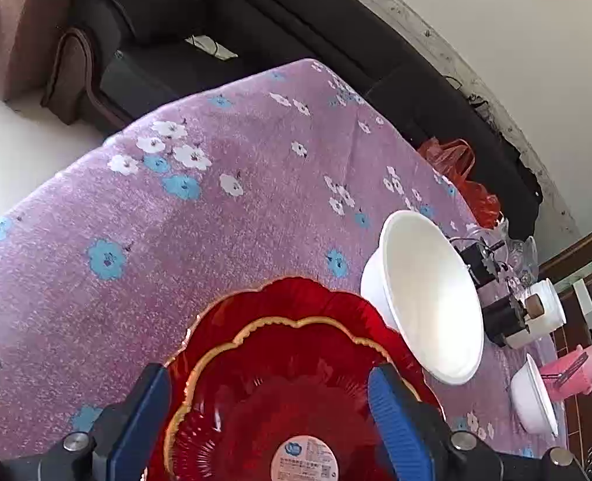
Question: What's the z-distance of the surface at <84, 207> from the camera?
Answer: About 17.2 centimetres.

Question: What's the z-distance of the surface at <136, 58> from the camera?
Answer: About 88.7 centimetres.

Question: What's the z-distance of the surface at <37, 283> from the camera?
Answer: About 13.5 centimetres.

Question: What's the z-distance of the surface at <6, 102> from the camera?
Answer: About 93.7 centimetres.

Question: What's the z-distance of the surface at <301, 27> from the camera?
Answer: About 122.6 centimetres.

